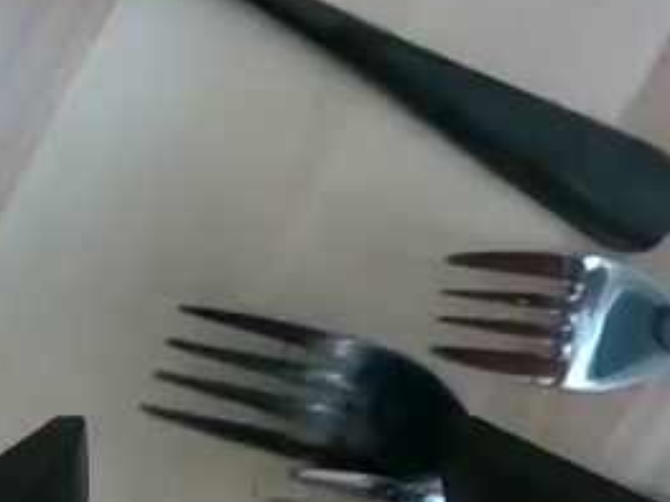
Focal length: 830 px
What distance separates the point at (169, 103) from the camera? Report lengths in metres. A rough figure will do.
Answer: 0.14 meters.
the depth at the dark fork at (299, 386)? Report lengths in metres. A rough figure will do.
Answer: 0.14 meters.
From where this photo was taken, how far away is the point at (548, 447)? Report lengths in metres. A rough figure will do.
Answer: 0.16 meters.
